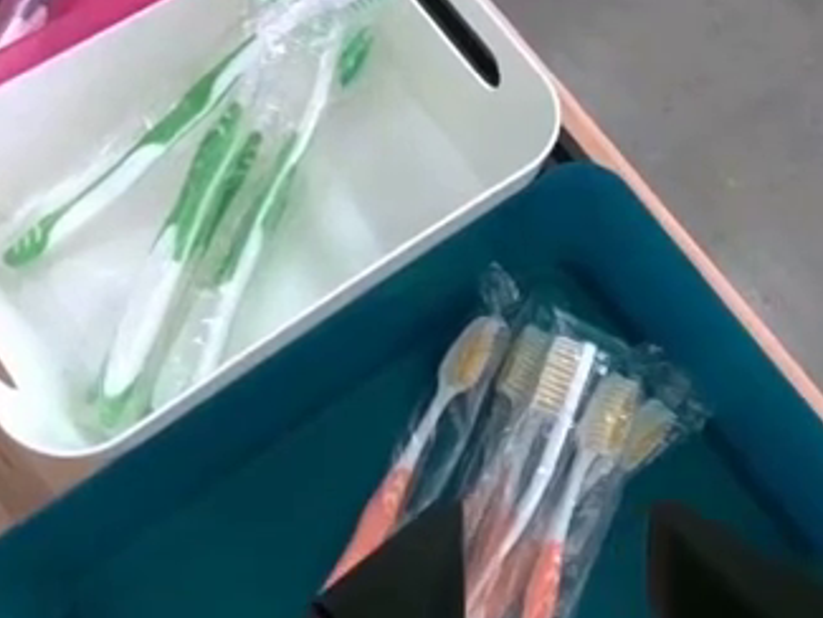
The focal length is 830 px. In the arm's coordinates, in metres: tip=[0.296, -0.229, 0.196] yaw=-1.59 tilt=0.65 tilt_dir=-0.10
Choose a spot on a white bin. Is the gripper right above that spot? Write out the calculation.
White bin: pixel (424, 158)
Where the gripper would land: (490, 614)
Error right in the picture: about -0.029 m
Error up in the picture: about 0.181 m
Picture right, in the arm's axes = (cos(yaw), sin(yaw)) = (cos(-1.59), sin(-1.59)) = (-0.019, -1.000)
Picture up, in the arm's axes = (-sin(yaw), cos(yaw)) = (1.000, -0.019)
Move = error right * picture right + error up * picture up = -0.029 * (-0.019, -1.000) + 0.181 * (1.000, -0.019) = (0.182, 0.026) m
Goal = tip + move = (0.296, -0.229) + (0.182, 0.026) = (0.478, -0.203) m
Length of the move = sqrt(0.182^2 + 0.026^2) = 0.184 m
Lined up (within 0.02 m)? 0.184 >= 0.02, so no
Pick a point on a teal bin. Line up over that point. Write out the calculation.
Teal bin: pixel (196, 583)
Where the gripper would land: (490, 614)
Error right in the picture: about -0.104 m
Error up in the picture: about 0.010 m
Picture right, in the arm's axes = (cos(yaw), sin(yaw)) = (cos(-1.59), sin(-1.59)) = (-0.019, -1.000)
Picture up, in the arm's axes = (-sin(yaw), cos(yaw)) = (1.000, -0.019)
Move = error right * picture right + error up * picture up = -0.104 * (-0.019, -1.000) + 0.010 * (1.000, -0.019) = (0.012, 0.104) m
Goal = tip + move = (0.296, -0.229) + (0.012, 0.104) = (0.308, -0.125) m
Length of the move = sqrt(0.012^2 + 0.104^2) = 0.105 m
Lined up before the move (within 0.02 m)? 0.105 >= 0.02, so no
